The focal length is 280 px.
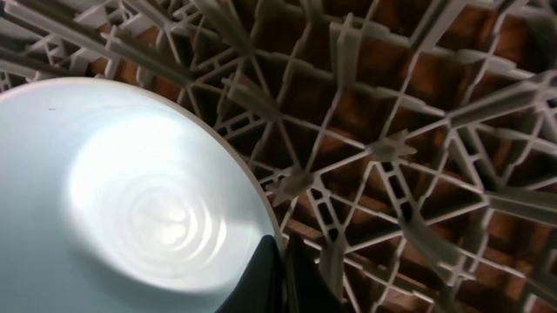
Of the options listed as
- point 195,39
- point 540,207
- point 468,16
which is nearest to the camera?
point 540,207

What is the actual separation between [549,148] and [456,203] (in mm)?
58

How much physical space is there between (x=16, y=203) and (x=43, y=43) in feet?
0.65

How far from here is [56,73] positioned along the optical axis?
0.24m

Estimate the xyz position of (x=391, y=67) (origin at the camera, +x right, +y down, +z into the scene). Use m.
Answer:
(0.078, -0.059, 0.190)

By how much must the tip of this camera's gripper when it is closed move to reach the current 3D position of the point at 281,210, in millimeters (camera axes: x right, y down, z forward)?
(4, 4, 105)

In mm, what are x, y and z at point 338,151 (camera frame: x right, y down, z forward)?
(43, -2, 194)

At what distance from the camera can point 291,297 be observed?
61 mm

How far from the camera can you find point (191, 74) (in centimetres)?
21.5

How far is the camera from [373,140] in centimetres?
19.0

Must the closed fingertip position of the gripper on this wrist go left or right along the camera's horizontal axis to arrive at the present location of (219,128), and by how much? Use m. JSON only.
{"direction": "left", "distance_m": 0.041}

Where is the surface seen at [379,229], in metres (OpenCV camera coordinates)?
(0.069, 0.049, 0.188)

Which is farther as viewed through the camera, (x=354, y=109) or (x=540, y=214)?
(x=354, y=109)

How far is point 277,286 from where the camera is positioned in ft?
0.23

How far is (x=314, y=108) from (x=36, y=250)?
17.1cm

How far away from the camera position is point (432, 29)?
0.543ft

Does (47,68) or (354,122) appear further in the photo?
(47,68)

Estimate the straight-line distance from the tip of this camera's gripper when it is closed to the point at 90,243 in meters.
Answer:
0.10

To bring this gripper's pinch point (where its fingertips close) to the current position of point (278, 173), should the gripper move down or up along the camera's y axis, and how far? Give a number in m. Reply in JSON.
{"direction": "up", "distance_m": 0.022}

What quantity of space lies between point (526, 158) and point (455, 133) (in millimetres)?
43

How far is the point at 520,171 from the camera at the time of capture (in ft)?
0.56

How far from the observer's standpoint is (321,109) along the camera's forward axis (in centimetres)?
19.9

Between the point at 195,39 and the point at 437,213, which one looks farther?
the point at 195,39

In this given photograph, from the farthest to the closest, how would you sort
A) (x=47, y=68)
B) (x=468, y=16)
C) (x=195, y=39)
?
(x=47, y=68) → (x=195, y=39) → (x=468, y=16)

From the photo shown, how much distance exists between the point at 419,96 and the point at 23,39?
0.33 meters

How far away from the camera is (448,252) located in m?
0.12

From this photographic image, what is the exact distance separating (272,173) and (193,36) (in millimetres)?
120
